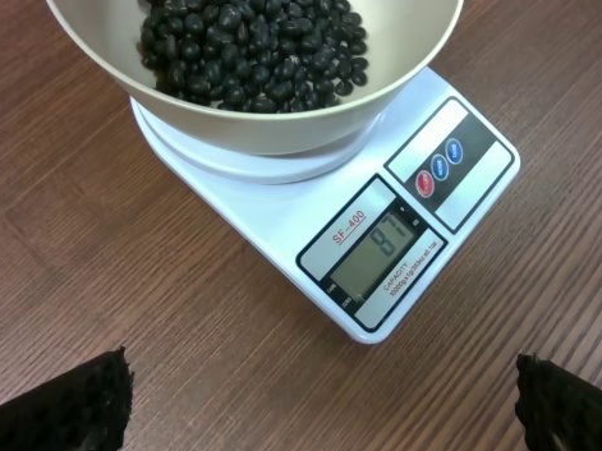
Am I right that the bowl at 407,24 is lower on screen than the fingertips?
No.
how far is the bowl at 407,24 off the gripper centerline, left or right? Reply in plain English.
Compared with the fingertips, the bowl at 407,24 sits off to the side by 38 mm to the right.
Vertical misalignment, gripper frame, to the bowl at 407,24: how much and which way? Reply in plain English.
Looking through the wrist camera, the vertical separation between the gripper's forward line and the bowl at 407,24 is 74 mm up.
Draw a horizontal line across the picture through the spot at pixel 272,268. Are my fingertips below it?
Yes.
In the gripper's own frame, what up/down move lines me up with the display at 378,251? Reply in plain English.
In the tool frame, the vertical correction needed to align with the display at 378,251 is 35 mm down.
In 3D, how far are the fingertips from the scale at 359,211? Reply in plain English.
The scale at 359,211 lies roughly 136 mm from the fingertips.
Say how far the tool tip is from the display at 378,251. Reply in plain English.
The distance separating the display at 378,251 from the fingertips is 131 mm.
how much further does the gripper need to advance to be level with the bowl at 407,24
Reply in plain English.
Ignoring sideways offset, the bowl at 407,24 is ahead of the fingertips along the approach axis by 163 mm.
